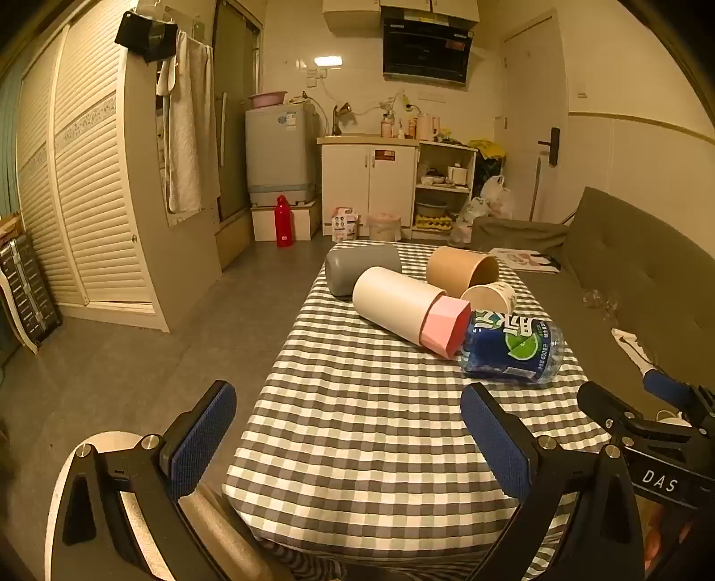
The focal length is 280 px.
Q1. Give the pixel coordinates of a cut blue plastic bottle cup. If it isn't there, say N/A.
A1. (510,347)

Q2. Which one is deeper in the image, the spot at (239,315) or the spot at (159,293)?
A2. spot at (239,315)

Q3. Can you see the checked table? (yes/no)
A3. Yes.

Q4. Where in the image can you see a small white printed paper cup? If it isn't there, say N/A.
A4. (489,297)

